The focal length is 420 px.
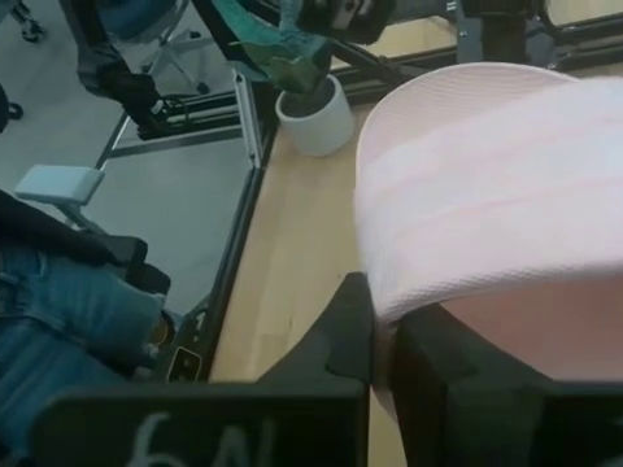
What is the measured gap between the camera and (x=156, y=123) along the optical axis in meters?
0.79

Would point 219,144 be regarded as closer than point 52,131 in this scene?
Yes

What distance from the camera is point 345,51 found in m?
0.58

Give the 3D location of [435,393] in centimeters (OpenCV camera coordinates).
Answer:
(1.9, 2.5, 6.4)

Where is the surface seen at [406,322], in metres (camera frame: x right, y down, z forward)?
(0.018, 0.017, 0.080)

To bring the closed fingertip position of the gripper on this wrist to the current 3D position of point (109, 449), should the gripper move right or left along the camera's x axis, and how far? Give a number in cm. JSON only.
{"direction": "left", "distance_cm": 3.4}

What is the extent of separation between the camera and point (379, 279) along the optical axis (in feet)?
0.29

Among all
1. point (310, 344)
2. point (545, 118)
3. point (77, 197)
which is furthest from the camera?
point (77, 197)

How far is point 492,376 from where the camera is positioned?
5.9cm

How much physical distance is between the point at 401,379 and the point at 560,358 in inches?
2.46

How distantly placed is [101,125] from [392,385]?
315.5 cm

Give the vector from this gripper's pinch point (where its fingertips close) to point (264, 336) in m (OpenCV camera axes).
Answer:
(-0.071, 0.103, 0.391)

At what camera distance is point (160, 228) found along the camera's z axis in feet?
6.76

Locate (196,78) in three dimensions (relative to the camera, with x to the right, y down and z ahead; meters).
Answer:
(-0.711, -0.968, 2.661)

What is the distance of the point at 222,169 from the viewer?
6.933 feet

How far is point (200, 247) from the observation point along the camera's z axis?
189.1 centimetres

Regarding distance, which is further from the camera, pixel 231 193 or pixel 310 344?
pixel 231 193

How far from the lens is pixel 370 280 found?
0.09 metres

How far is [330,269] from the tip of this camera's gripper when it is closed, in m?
0.41

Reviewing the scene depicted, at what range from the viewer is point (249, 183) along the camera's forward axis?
648mm

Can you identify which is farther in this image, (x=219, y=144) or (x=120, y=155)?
(x=120, y=155)

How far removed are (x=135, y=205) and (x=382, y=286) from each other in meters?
2.34

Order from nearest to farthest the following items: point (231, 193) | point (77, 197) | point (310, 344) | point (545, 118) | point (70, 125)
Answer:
point (310, 344) < point (545, 118) < point (77, 197) < point (231, 193) < point (70, 125)

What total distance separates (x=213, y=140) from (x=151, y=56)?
3.267 ft

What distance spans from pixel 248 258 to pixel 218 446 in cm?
54.4

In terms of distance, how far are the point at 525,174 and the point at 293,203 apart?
515mm

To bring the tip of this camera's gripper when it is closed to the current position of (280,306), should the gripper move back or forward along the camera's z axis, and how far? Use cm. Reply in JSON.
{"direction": "forward", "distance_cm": 40.5}
